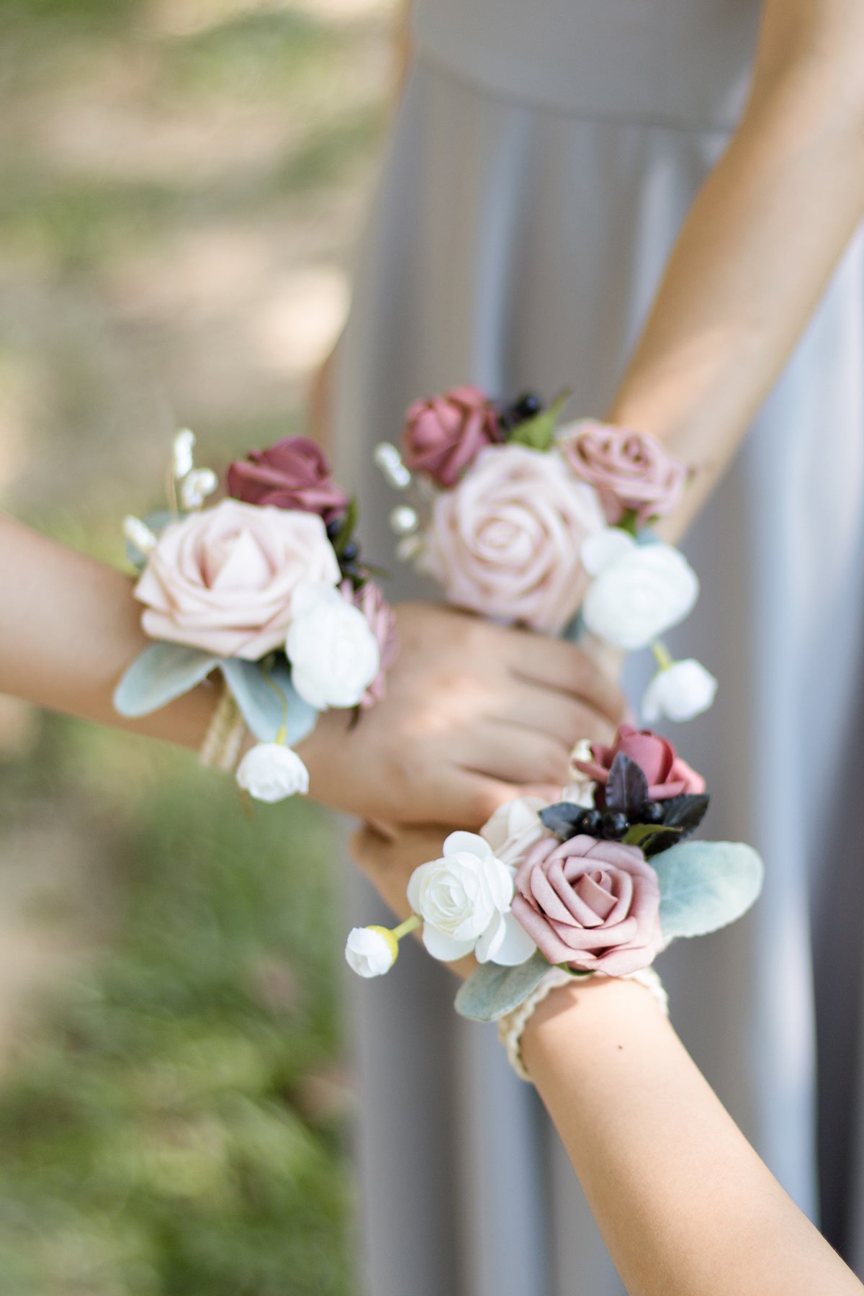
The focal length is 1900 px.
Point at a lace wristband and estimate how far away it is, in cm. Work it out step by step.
Location: (541, 993)
Opposite edges: (497, 1033), (656, 973)
Apparent size = √((656 − 497)² + (1033 − 973)²) = 170 px
True size ≈ 6.0 cm
Distance = focal length × true size ÷ apparent size = 1900 × 6.0 ÷ 170 = 67.1 cm
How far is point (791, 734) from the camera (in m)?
0.84
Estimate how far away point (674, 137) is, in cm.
87.5
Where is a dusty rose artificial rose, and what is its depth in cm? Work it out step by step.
Location: (233, 577)
Opposite edges: (142, 613), (327, 538)
Apparent size = √((327 − 142)² + (613 − 538)²) = 200 px
True size ≈ 7.3 cm
Distance = focal length × true size ÷ apparent size = 1900 × 7.3 ÷ 200 = 69.3 cm
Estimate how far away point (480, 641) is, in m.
0.76
